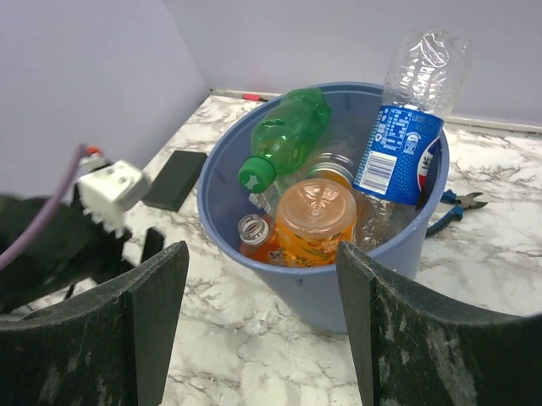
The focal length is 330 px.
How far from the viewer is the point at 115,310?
0.082 m

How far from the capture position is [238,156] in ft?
1.327

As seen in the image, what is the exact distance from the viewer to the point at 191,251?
0.661 metres

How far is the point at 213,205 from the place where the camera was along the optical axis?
1.178ft

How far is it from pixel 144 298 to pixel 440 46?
279 mm

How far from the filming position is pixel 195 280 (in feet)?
2.029

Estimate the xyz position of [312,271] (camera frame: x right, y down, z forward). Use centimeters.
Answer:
(3.0, 5.1, 25.8)

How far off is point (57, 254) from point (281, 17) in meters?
0.657

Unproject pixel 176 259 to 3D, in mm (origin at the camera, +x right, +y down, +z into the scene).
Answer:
(-38, 21, 131)

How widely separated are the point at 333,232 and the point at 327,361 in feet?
1.011

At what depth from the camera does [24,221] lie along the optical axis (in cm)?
24.9

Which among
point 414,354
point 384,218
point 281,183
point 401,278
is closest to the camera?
point 414,354

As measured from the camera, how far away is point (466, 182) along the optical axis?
57.0cm

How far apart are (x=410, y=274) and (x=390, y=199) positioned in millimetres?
123

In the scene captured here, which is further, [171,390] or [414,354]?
[171,390]

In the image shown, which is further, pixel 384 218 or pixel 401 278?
pixel 384 218

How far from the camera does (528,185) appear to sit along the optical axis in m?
0.534

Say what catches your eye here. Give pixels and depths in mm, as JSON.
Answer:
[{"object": "bin", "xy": [296, 288], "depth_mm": 303}, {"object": "orange bottle", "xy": [315, 216], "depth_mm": 248}]
